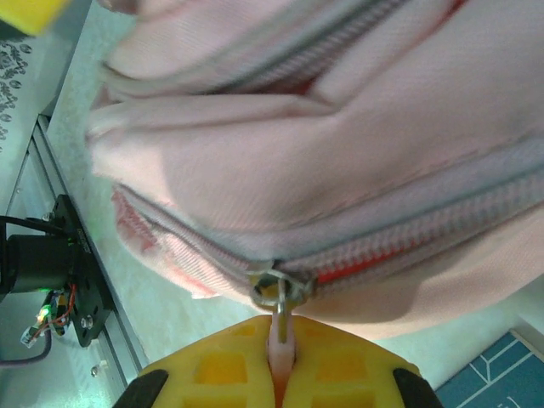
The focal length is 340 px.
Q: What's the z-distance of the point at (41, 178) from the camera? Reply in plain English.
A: That's 517mm.
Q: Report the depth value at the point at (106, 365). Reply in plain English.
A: Looks like 332mm.
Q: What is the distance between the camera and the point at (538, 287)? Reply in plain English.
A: Roughly 128mm.
